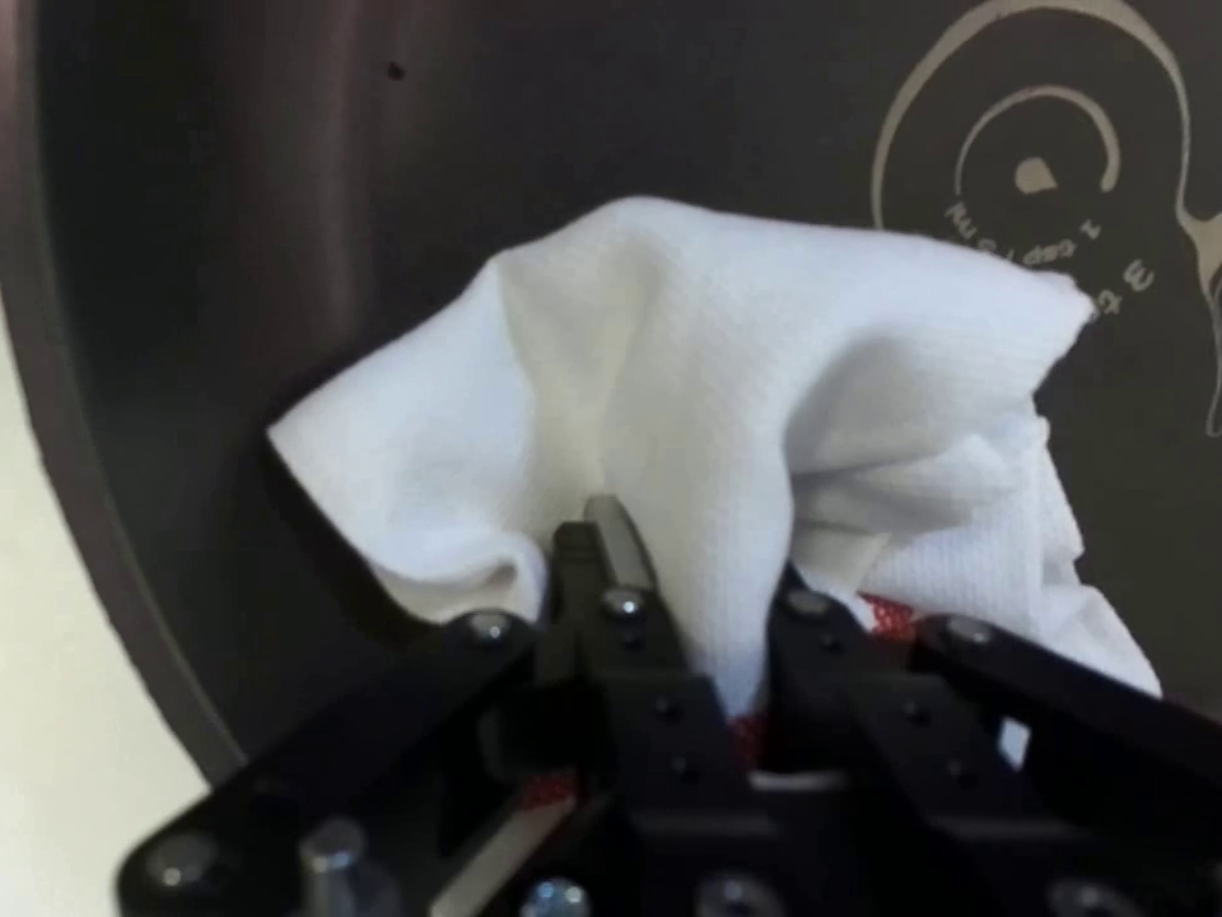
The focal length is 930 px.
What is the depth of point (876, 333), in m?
0.13
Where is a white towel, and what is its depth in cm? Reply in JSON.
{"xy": [763, 373], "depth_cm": 12.9}
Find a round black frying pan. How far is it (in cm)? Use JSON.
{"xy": [270, 161], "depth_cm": 14.2}
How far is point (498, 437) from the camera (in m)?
0.15
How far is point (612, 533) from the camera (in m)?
0.15
